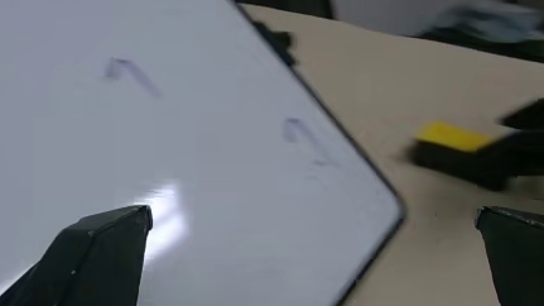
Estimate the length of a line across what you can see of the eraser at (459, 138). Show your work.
Physical size ≈ 4.4 cm
Edge pixels: (421, 129), (487, 145)
Apparent size = √((487 − 421)² + (145 − 129)²) = 68 px
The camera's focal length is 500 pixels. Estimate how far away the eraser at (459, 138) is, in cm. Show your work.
Depth = focal length × physical size ÷ apparent size = 500 × 4.4 ÷ 68 = 32.4 cm
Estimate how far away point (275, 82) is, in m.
0.265
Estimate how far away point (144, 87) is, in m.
0.215
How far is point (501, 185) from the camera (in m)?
0.309
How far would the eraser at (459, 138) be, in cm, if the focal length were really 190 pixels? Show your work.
Depth = focal length × physical size ÷ apparent size = 190 × 4.4 ÷ 68 = 12.3 cm
